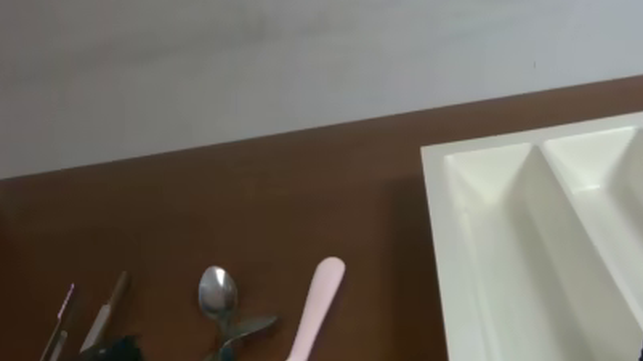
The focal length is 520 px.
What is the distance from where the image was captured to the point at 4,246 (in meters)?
0.56

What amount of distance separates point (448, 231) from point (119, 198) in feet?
1.29

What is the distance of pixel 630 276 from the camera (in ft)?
1.03

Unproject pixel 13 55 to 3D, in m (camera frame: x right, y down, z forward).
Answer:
(-0.347, -0.143, 0.646)

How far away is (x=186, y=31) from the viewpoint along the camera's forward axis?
0.60m

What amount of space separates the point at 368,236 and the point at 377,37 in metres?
0.26

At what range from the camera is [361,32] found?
22.72 inches

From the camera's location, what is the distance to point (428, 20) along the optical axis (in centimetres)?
56.2

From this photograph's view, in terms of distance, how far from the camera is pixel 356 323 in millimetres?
344

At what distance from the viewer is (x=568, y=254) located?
13.38 inches

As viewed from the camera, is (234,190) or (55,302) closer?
(55,302)

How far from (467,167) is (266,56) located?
0.953 ft

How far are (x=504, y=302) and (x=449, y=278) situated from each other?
63 mm

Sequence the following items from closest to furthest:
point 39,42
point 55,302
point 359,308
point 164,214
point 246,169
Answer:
point 359,308
point 55,302
point 164,214
point 246,169
point 39,42

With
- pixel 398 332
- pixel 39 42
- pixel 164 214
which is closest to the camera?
pixel 398 332

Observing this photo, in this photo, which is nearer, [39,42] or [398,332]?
[398,332]

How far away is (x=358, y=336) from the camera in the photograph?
0.34 meters

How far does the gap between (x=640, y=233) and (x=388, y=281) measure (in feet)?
0.61

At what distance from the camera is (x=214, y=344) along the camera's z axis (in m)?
0.36

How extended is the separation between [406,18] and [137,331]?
402 mm

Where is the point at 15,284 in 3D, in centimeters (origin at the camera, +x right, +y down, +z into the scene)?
(-26.2, 9.0, 49.1)

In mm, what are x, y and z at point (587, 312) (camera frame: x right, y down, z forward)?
(164, 82, 302)

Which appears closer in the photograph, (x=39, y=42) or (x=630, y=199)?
(x=630, y=199)
